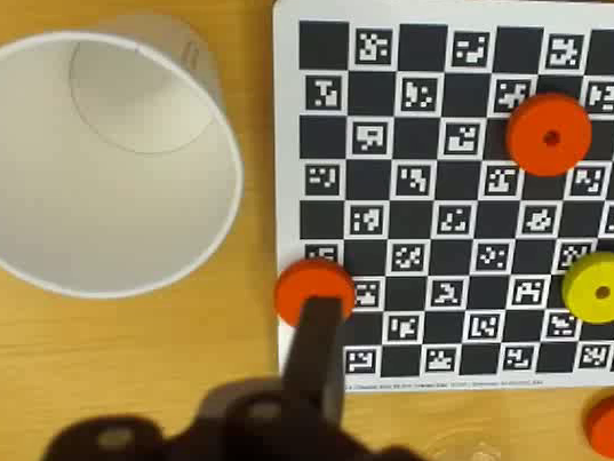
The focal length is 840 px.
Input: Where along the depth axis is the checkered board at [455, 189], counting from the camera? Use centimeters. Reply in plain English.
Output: Along the camera's viewing axis, the checkered board at [455, 189] is 37.0 centimeters out.
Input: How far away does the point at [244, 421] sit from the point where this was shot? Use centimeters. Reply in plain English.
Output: Looking through the camera, the point at [244, 421] is about 11.4 centimeters away.
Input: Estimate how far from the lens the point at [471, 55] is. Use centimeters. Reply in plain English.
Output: The point at [471, 55] lies at roughly 33.9 centimeters from the camera.
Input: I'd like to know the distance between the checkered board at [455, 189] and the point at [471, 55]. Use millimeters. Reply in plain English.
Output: From the checkered board at [455, 189] to the point at [471, 55] it is 62 millimeters.
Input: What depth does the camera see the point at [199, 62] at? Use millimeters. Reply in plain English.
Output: The point at [199, 62] appears at a camera distance of 304 millimeters.
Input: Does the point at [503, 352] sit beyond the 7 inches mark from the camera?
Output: yes
